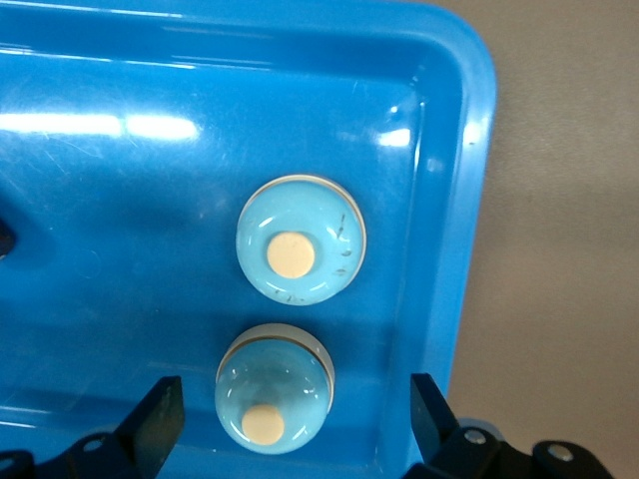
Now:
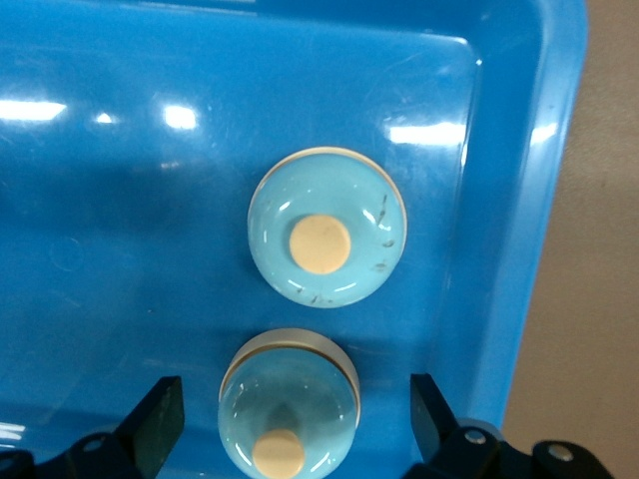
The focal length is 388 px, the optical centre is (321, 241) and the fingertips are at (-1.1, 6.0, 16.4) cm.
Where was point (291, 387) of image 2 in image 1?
[273, 371]
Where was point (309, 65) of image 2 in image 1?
[287, 106]
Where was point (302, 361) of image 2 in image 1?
[282, 350]
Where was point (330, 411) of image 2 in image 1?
[307, 390]
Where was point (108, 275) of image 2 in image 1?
[122, 281]
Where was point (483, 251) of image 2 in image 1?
[426, 258]
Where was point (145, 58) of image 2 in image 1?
[151, 103]
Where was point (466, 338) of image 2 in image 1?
[417, 328]
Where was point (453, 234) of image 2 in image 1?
[406, 242]
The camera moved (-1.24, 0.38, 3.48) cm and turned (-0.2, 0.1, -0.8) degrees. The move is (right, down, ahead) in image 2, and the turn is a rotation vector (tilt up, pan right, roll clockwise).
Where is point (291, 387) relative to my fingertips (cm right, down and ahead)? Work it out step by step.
Same point in image 1: (273, 371)
Lens distortion: small
With the camera's turn undone = (273, 371) rotated by (0.2, -0.1, 0.8) degrees = (271, 369)
Parallax in x = 271 − 291 = -20 px
Pixels from centre = 271 − 321 = -50 px
Depth = (focal length × move right − pixels from centre × move ahead) ÷ parallax = (388 × (-1.24) − (-50) × 3.48) ÷ (-20) = (-481.12 − (-174)) ÷ (-20) = -307.12 ÷ (-20) = 15.4 cm
Right of the camera = (x − centre x) × depth ÷ focal length = (291 − 321) × 15.4 ÷ 388 = -1.2 cm
Down from the camera = (y − centre y) × depth ÷ focal length = (387 − 241) × 15.4 ÷ 388 = 5.8 cm
Offset = (right, down, depth) − fingertips = (-1.2, 5.8, 15.4) − (-1.1, 6.0, 16.4) = (-0.1, -0.2, -1.0) cm
Between the fingers? yes
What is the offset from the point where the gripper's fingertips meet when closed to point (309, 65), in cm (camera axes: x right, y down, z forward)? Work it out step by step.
Same point in image 1: (287, 106)
Lens distortion: small
With the camera's turn undone = (287, 106) rotated by (0.2, -0.1, 0.8) degrees = (288, 104)
Parallax in y = 104 − 65 = 39 px
Pixels from centre = 104 − 241 = -137 px
Depth = (focal length × move down − pixels from centre × move ahead) ÷ parallax = (388 × 0.38 − (-137) × 3.48) ÷ 39 = (147.44 − (-476.76)) ÷ 39 = 624.2 ÷ 39 = 16.0 cm
Right of the camera = (x − centre x) × depth ÷ focal length = (309 − 321) × 16.0 ÷ 388 = -0.5 cm
Down from the camera = (y − centre y) × depth ÷ focal length = (65 − 241) × 16.0 ÷ 388 = -7.3 cm
Offset = (right, down, depth) − fingertips = (-0.5, -7.3, 16.0) − (-1.1, 6.0, 16.4) = (0.6, -13.3, -0.4) cm
Between the fingers? no
